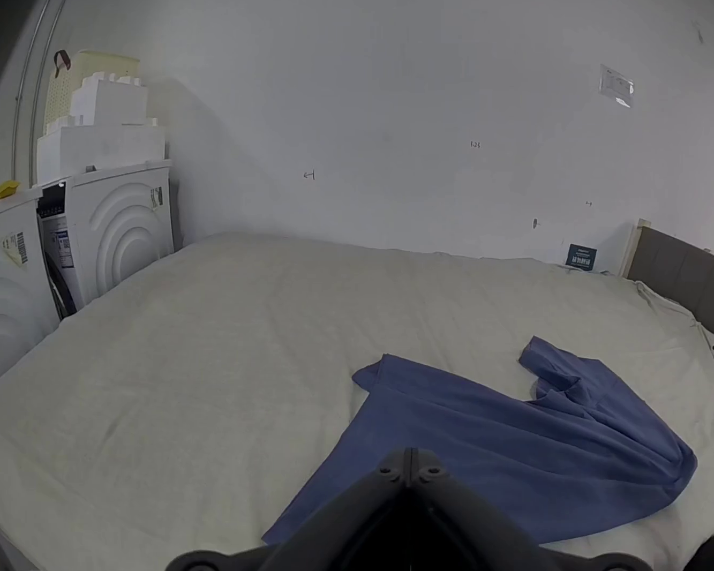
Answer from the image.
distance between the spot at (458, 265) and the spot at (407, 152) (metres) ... 0.50
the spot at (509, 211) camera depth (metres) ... 1.18
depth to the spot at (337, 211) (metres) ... 1.24
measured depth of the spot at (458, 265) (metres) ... 1.02
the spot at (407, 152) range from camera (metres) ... 1.14
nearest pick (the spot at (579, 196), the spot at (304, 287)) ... spot at (304, 287)
